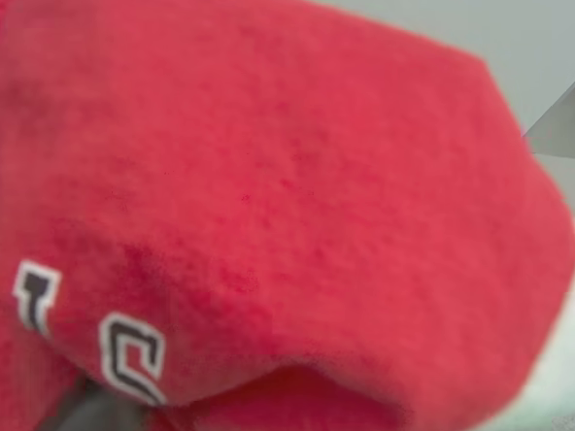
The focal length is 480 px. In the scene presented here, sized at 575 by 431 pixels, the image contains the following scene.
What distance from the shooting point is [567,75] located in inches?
38.19

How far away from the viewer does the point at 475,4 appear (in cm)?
72.2

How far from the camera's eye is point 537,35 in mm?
841

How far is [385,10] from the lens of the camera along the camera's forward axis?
0.655 metres

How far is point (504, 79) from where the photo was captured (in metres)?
0.881
